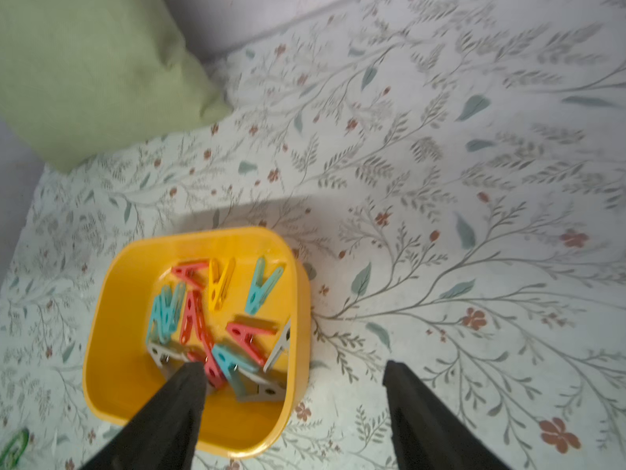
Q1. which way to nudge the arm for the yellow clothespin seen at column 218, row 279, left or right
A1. left

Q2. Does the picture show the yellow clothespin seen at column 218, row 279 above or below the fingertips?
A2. above

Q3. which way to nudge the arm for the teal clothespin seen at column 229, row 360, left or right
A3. left

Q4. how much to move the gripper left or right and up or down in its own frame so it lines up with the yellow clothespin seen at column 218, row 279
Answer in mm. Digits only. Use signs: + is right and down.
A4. (-92, 107)

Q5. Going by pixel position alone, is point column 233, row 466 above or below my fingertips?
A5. below

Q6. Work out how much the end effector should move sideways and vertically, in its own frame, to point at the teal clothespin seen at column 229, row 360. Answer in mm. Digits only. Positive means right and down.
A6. (-68, 149)

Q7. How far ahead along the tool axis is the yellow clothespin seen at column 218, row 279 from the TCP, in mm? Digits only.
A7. 198

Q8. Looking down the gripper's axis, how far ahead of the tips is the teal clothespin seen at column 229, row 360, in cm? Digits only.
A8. 12.6

